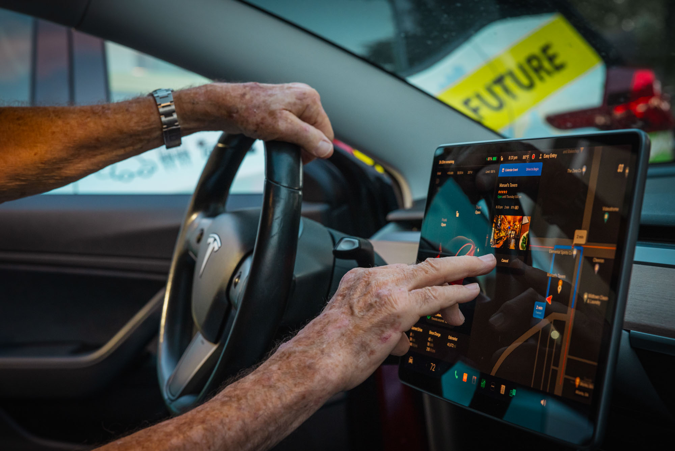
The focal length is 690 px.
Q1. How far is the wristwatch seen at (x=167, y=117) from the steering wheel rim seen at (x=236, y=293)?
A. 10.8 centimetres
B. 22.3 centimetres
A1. B.

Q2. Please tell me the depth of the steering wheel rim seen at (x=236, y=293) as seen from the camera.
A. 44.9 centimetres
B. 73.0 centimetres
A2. B.

